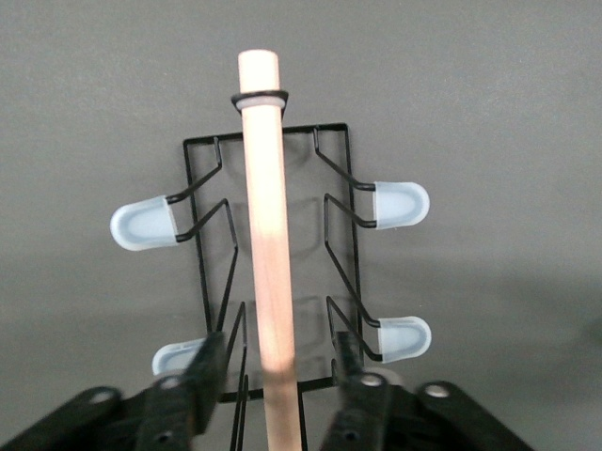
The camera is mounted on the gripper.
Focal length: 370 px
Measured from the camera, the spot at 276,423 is 155 mm away.
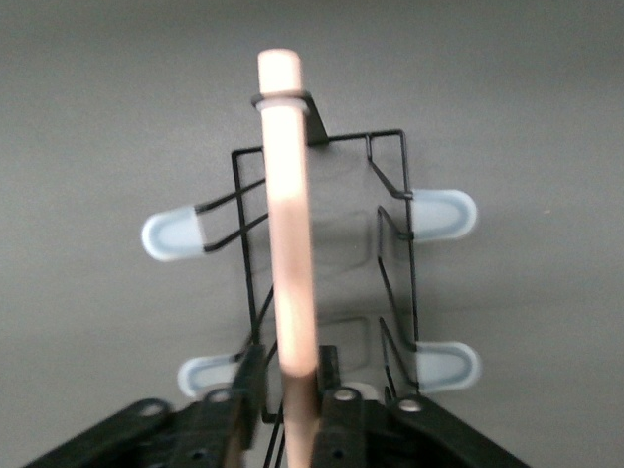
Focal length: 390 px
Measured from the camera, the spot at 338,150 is 294 mm away.
